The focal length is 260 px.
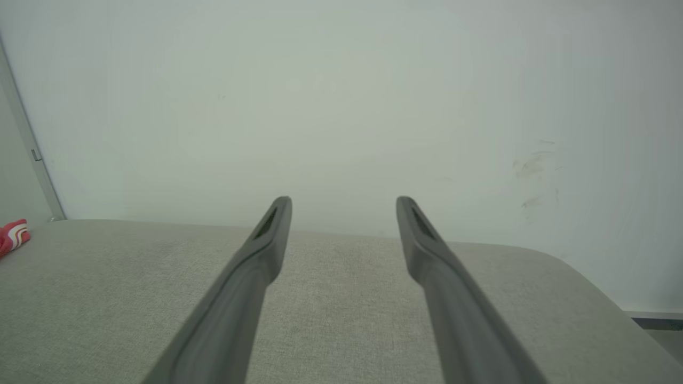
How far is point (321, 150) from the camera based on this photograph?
2.069ft

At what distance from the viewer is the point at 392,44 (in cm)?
54.0

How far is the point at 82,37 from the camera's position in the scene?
61.6 centimetres

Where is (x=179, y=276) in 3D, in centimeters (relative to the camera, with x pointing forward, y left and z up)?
(36.0, 22.7, -12.2)

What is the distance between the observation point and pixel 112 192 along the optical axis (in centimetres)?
75.6

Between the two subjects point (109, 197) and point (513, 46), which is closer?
point (513, 46)

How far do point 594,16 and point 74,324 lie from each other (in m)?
0.962

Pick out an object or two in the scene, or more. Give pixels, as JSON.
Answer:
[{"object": "garment", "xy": [13, 236]}]

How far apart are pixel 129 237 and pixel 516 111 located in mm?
818

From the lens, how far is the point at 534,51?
0.510 metres

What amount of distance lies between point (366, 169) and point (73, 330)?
55.0 centimetres

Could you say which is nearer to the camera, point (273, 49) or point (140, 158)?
point (273, 49)

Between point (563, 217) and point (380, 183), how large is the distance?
44.6cm

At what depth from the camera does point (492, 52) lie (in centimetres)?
52.2

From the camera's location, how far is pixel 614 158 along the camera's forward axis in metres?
0.552

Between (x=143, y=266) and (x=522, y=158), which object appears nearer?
(x=143, y=266)

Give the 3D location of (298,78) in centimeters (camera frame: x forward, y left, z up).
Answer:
(58.7, 9.5, 25.2)

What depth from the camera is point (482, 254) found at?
44.0 centimetres
